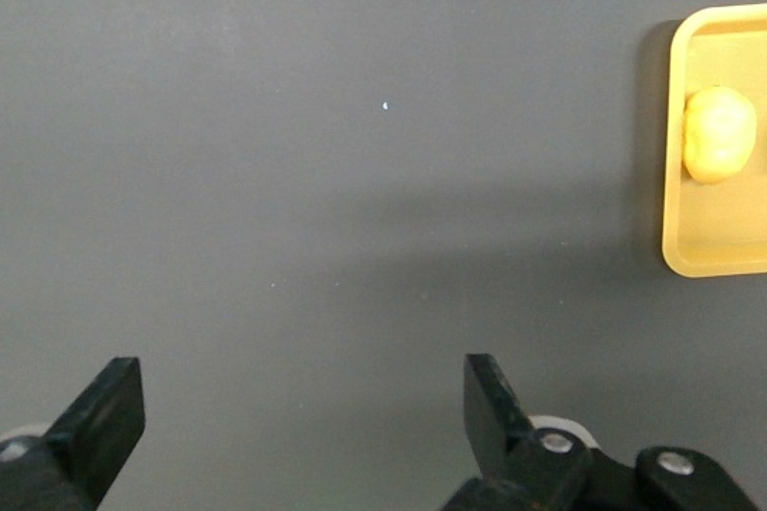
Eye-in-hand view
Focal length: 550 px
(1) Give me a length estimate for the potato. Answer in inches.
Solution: 3.5 inches
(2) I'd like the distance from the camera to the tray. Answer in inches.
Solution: 22.4 inches
